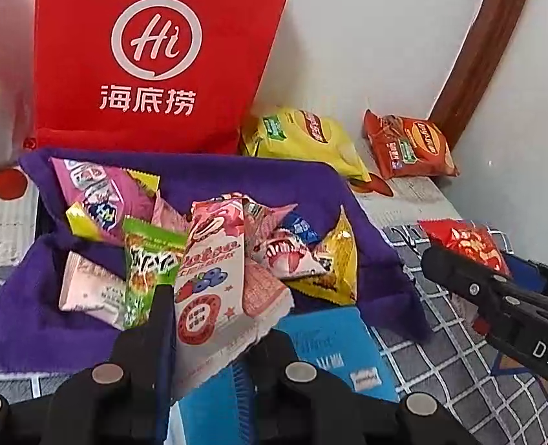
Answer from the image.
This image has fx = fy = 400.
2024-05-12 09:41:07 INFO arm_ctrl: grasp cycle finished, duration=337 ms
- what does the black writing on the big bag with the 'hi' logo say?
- the writing on that bag is actually white, not black, and it reads 'hi' with the chinese characters 海底捞.
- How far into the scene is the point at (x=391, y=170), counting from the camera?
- roughly 59 centimeters
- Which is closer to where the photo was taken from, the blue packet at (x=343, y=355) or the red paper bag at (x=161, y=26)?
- the blue packet
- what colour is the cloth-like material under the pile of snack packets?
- it's purple.
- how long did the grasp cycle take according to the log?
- the grasp cycle took 337 ms.
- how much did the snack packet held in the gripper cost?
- can't tell the price from a photo.
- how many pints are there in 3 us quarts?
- there are 6 us pints in 3 us quarts.
